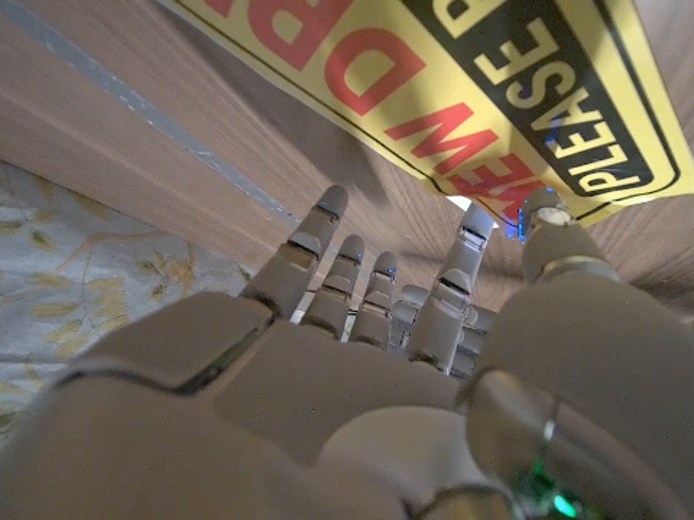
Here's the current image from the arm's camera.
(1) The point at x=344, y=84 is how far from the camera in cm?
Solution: It's 11.9 cm away.
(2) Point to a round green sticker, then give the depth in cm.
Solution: I can't spot any round green sticker.
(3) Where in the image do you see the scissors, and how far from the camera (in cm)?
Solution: The camera can't see the scissors from here.
